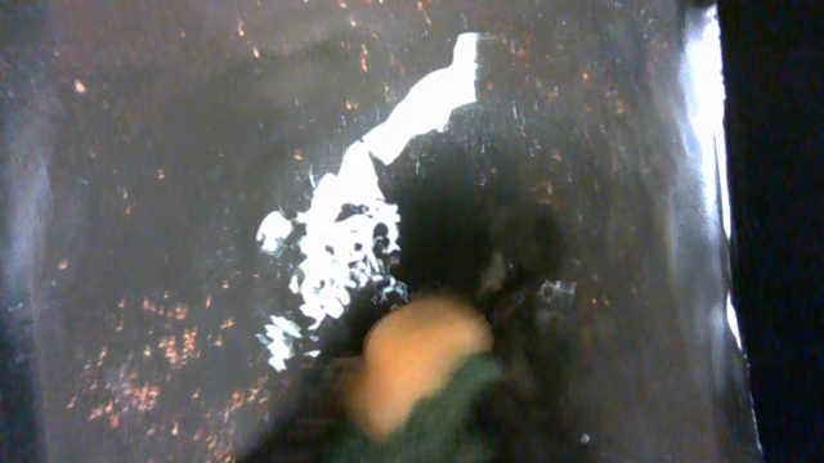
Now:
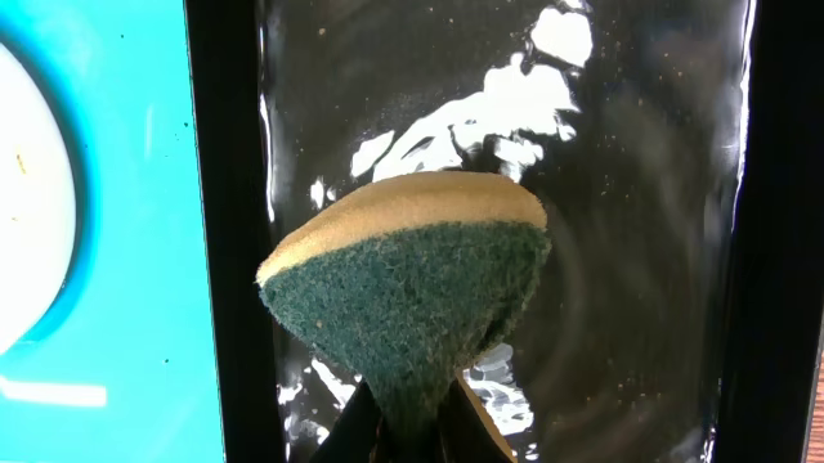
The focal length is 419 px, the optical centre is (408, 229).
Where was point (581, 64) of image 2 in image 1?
[464, 108]
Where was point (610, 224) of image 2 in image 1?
[548, 344]
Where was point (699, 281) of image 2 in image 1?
[696, 417]
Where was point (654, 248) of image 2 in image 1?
[620, 375]
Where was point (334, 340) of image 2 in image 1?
moved
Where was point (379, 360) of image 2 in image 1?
moved
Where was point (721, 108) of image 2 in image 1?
[676, 154]
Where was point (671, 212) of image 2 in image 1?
[634, 316]
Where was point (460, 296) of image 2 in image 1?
moved
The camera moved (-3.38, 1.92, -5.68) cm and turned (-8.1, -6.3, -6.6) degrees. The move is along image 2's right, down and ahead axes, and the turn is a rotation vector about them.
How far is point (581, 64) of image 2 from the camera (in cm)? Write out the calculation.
In image 1: (464, 108)
Lens distortion: small
Corrected for the turn = (464, 108) rotated by (8.1, 6.3, 6.6) degrees = (534, 48)
Parallax in x = 534 - 581 = -47 px
Pixels from centre = 534 - 408 = 126 px
Depth = (focal length × move right - pixels from centre × move ahead) / parallax = (419 × (-3.38) - 126 × (-5.68)) / (-47) = (-1416.22 - (-715.68)) / (-47) = -700.54 / (-47) = 14.9 cm
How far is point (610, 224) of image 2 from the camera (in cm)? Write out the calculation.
In image 1: (548, 344)
Lens distortion: small
Corrected for the turn = (548, 344) rotated by (8.1, 6.3, 6.6) degrees = (585, 304)
Parallax in y = 304 - 224 = 80 px
Pixels from centre = 304 - 229 = 75 px
Depth = (focal length × move down - pixels from centre × move ahead) / parallax = (419 × 1.92 - 75 × (-5.68)) / 80 = (804.48 - (-426)) / 80 = 1230.48 / 80 = 15.4 cm
